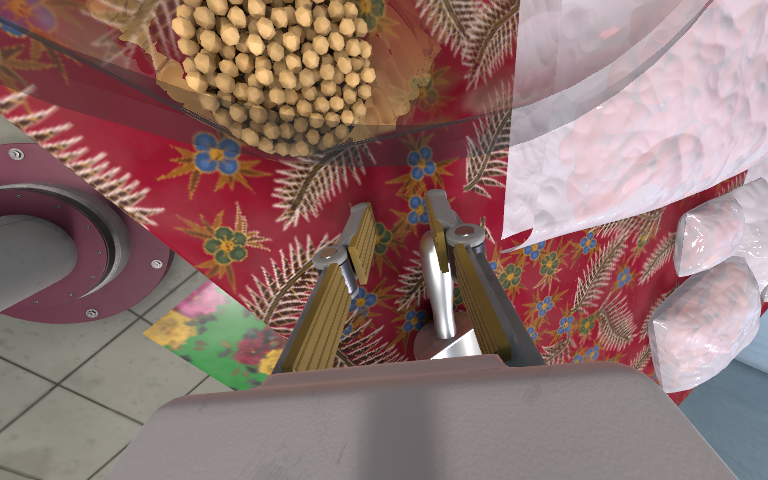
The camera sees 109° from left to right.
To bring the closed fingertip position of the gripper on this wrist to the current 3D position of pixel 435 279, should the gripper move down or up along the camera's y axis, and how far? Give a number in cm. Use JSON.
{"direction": "down", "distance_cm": 3.6}

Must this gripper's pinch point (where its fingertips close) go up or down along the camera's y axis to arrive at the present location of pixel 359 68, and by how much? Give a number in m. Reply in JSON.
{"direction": "up", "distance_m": 0.085}

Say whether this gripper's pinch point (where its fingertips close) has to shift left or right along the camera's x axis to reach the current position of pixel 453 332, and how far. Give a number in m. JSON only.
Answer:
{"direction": "right", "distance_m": 0.044}

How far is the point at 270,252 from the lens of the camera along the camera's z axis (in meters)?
0.179

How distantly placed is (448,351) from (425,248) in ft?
0.400

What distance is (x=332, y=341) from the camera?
4.33 inches

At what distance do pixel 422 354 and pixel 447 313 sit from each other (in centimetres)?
3.5

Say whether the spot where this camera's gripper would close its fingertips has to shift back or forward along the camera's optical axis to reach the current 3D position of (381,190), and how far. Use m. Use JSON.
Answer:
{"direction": "forward", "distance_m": 0.022}

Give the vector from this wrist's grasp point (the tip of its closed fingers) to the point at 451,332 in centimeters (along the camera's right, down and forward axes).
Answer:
(4.2, 8.0, 3.9)

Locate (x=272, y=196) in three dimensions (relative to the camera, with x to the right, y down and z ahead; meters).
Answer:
(-0.069, -0.027, 0.171)

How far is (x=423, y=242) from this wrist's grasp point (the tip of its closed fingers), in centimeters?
2.2

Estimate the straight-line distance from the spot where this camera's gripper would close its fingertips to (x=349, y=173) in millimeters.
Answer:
49

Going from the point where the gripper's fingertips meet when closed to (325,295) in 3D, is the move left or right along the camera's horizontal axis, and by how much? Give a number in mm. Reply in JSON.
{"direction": "left", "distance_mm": 33}

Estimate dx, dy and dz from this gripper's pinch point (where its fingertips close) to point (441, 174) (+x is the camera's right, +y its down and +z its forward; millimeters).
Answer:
(33, -40, 34)

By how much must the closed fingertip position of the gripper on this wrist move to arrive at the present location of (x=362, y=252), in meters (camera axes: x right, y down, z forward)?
(-0.021, 0.016, -0.026)

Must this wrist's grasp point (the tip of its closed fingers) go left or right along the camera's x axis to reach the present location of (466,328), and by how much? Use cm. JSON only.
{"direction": "right", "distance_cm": 5.5}

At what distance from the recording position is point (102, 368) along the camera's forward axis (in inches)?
33.96

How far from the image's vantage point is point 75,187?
2.291ft

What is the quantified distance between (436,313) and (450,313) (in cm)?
1.0

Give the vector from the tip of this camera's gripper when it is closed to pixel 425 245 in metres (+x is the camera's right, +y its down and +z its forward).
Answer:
(0.017, 0.013, 0.008)
